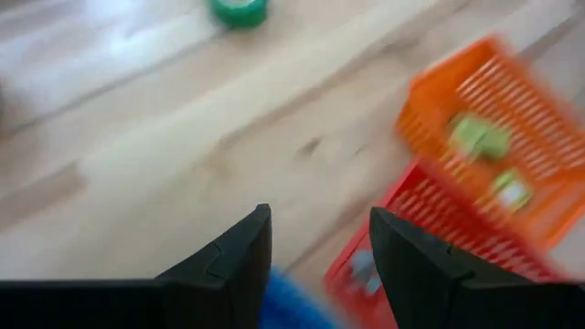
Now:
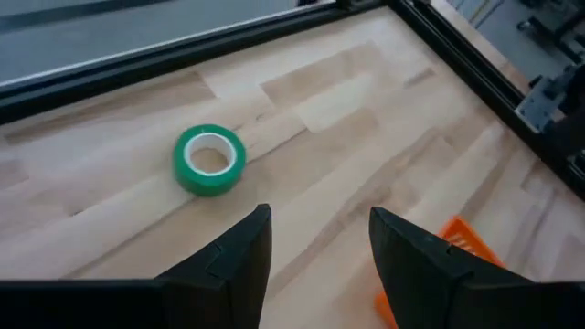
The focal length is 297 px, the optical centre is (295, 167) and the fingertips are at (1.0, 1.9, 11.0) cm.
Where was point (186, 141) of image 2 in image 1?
out of view
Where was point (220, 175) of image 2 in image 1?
[246, 7]
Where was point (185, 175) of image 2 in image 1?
[218, 9]
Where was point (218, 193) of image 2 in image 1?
[249, 25]
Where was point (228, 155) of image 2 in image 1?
out of view
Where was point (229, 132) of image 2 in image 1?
out of view
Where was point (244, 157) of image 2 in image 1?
out of view
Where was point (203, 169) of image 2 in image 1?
[230, 2]
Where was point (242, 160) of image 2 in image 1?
out of view
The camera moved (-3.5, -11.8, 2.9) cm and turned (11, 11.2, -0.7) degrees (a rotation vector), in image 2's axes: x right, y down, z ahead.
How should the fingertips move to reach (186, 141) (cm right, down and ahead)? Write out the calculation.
Same point in image 1: out of view, so can't triangulate
Estimated depth ~ 27.9 cm
Right of the camera = (x - centre x) * depth / focal length = (186 - 295) * 27.9 / 297 = -10.2 cm
Down from the camera = (y - centre y) * depth / focal length = (141 - 167) * 27.9 / 297 = -2.4 cm
Offset = (right, down, depth) - fingertips = (-10.2, -2.4, 27.9) - (1.0, 1.9, 11.0) = (-11.2, -4.3, 16.9) cm
If I closed now, would that point be between the fingertips? no
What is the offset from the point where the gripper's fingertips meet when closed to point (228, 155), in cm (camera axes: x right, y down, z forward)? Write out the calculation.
Same point in image 1: out of view, so can't triangulate
Estimated depth ~ 30.2 cm
Right of the camera = (x - centre x) * depth / focal length = (228 - 295) * 30.2 / 297 = -6.8 cm
Down from the camera = (y - centre y) * depth / focal length = (155 - 167) * 30.2 / 297 = -1.2 cm
Offset = (right, down, depth) - fingertips = (-6.8, -1.2, 30.2) - (1.0, 1.9, 11.0) = (-7.8, -3.1, 19.2) cm
If I closed now, would that point be between the fingertips? no
